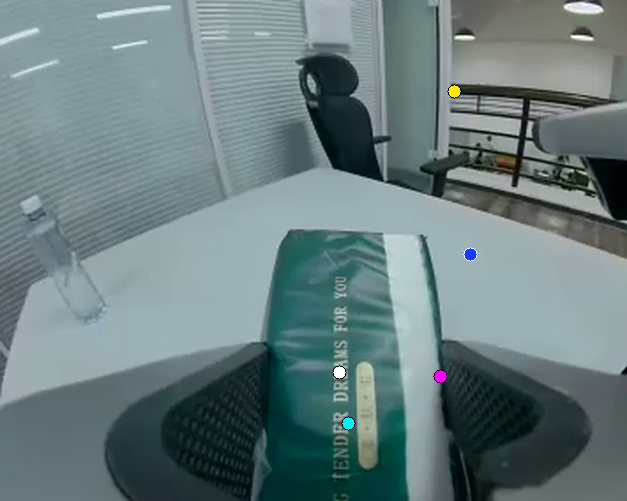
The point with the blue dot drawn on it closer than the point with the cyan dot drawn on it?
no

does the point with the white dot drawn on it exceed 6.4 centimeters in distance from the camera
yes

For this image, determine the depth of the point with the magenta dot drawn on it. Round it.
8 centimeters

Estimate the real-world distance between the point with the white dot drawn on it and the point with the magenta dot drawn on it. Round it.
3 centimeters

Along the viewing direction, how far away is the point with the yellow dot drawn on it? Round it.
203 centimeters

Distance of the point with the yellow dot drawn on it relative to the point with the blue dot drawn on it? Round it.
244 centimeters

